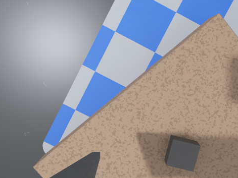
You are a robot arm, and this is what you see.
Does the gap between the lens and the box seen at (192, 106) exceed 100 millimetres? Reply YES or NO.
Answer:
YES
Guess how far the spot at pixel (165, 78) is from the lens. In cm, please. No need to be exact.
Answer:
21 centimetres
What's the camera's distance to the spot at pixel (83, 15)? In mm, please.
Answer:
235 millimetres
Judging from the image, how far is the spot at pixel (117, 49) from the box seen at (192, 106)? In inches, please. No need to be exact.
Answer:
4 inches
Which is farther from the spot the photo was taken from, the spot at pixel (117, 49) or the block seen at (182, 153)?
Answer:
The spot at pixel (117, 49)
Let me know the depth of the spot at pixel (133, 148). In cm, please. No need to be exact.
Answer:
22 centimetres
